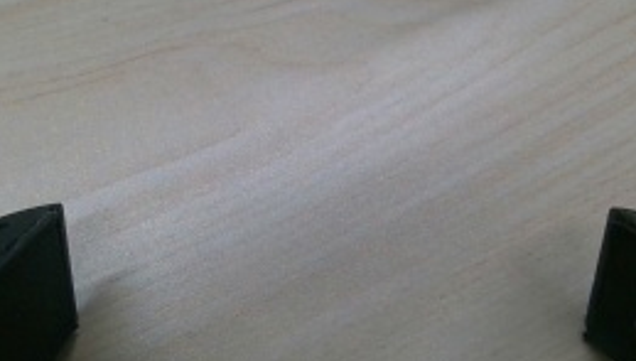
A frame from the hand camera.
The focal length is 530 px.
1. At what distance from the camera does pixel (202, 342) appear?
approx. 98 mm
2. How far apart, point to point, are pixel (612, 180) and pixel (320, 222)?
approx. 64 mm
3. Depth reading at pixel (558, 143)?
approx. 122 mm
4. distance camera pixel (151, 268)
approx. 104 mm
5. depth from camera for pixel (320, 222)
approx. 110 mm
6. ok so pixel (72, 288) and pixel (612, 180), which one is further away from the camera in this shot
pixel (612, 180)
